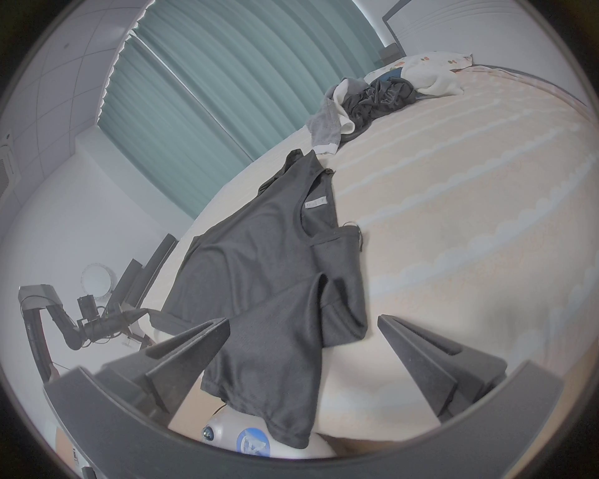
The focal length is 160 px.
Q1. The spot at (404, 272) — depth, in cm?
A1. 10.9 centimeters

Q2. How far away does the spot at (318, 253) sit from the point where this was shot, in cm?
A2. 17.3 centimeters

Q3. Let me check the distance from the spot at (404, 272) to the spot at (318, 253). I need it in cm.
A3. 8.8 centimeters

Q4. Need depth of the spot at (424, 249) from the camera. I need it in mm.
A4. 109 millimeters

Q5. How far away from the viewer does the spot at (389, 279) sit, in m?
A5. 0.114 meters

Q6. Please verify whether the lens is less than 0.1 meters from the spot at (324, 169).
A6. nope

